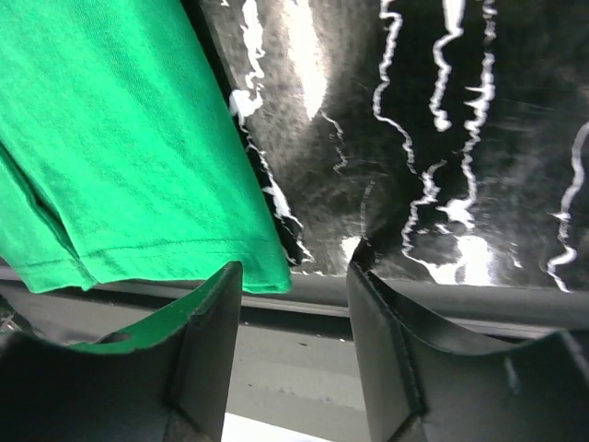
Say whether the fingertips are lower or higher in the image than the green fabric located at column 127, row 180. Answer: lower
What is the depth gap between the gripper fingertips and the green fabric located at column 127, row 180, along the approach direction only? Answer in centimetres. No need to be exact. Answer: 4
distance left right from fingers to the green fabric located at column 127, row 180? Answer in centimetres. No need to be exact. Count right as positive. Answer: -7
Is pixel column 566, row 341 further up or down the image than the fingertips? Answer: down
